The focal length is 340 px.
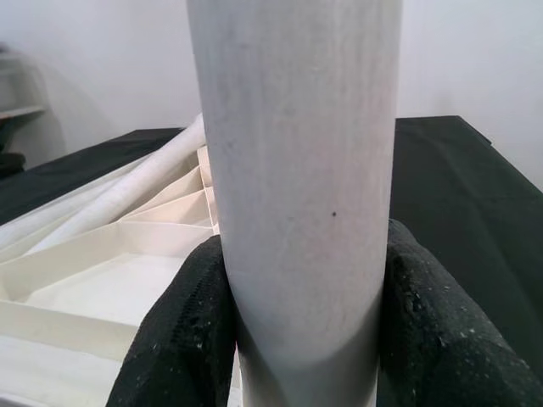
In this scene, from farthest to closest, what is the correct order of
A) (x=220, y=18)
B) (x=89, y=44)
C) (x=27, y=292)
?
1. (x=89, y=44)
2. (x=27, y=292)
3. (x=220, y=18)

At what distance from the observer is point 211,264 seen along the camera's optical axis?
0.240ft

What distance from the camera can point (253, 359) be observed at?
0.073 m

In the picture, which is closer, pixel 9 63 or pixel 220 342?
pixel 220 342

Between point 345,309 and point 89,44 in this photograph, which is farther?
point 89,44

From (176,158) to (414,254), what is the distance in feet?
1.484

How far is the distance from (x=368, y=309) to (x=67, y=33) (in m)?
0.995

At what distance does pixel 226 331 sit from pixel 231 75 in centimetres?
5.0

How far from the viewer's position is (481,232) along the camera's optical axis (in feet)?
0.952

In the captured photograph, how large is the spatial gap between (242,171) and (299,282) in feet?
0.072

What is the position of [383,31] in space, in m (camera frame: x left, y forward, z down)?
(-0.017, 0.054, -0.026)

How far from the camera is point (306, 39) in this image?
0.052m

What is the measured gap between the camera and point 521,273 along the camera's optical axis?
0.242 metres

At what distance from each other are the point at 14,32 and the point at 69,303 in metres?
0.878

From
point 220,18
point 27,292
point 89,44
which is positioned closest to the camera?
point 220,18

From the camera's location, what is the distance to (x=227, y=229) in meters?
0.064

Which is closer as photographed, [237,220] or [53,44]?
[237,220]

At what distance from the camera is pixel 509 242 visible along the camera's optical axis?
0.274 meters

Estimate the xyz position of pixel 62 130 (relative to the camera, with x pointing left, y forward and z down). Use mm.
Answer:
(584, 947, -190)

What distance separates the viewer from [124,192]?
0.400 meters

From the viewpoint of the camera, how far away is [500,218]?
1.006ft

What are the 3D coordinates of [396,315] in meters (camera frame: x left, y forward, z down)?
(-0.024, 0.066, 0.023)
